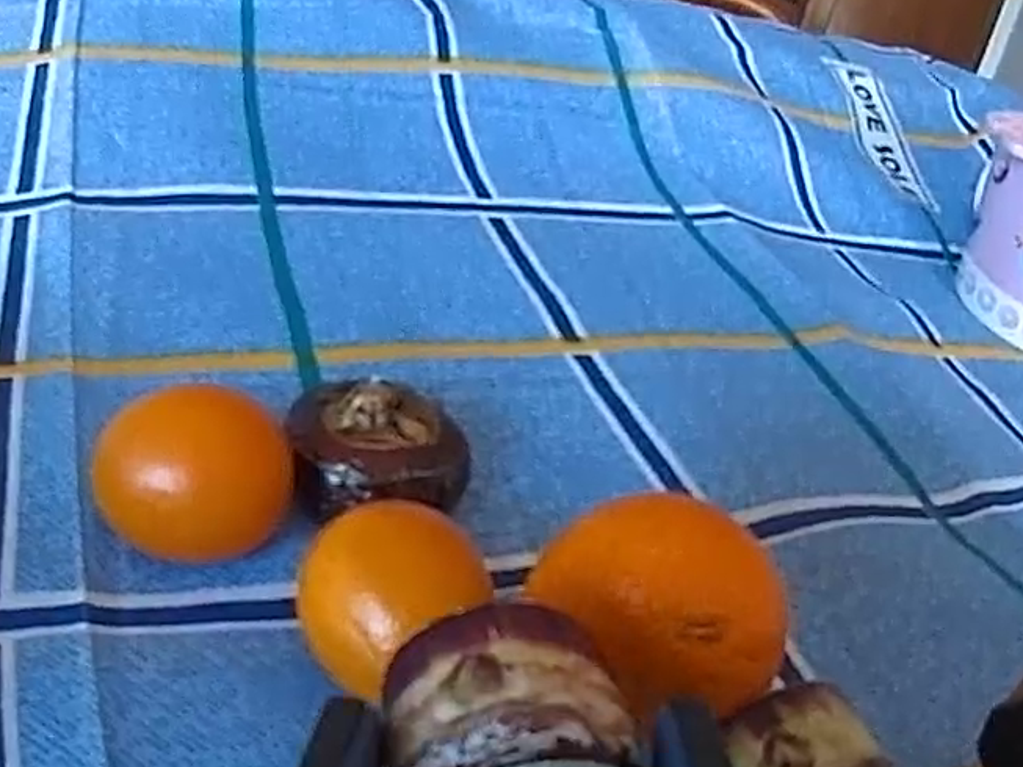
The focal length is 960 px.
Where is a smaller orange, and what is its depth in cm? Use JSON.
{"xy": [386, 589], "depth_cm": 15.7}
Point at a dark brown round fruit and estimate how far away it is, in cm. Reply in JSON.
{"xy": [378, 450], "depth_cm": 19.3}
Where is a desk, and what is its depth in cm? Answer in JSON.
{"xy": [169, 288], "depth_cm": 24.8}
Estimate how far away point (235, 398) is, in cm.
18.1
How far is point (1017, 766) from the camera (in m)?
0.127
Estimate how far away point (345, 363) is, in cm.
24.3
